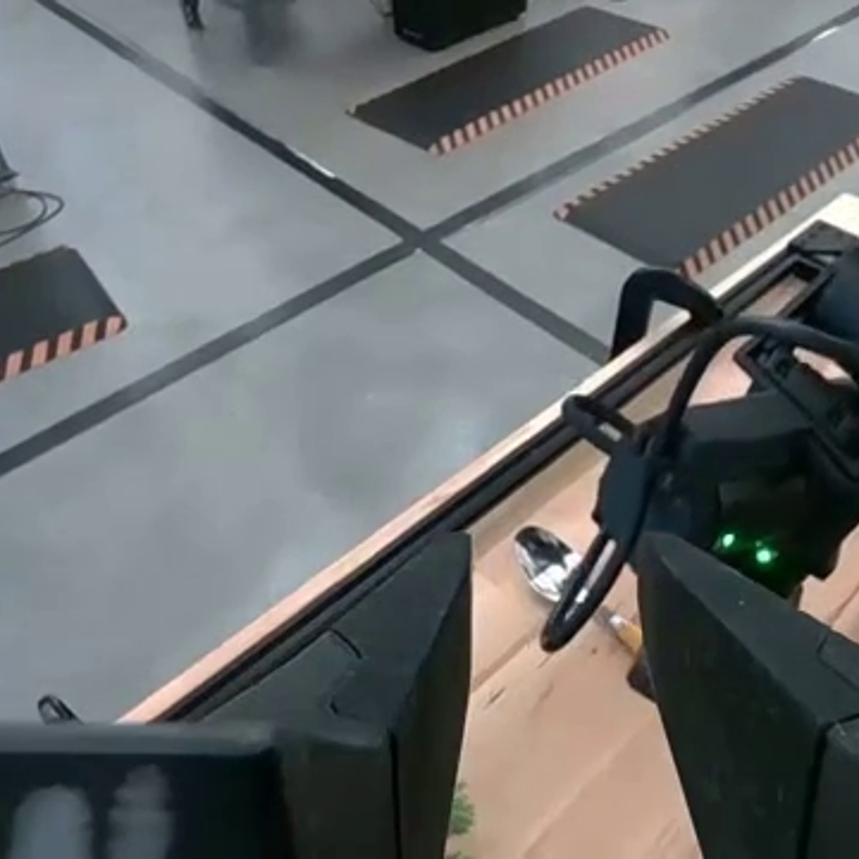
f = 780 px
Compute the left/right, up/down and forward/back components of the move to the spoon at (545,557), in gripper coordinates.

Right: 0.025m; down: 0.214m; forward: 0.393m.

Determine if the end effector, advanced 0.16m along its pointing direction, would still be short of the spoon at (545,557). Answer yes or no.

Yes.

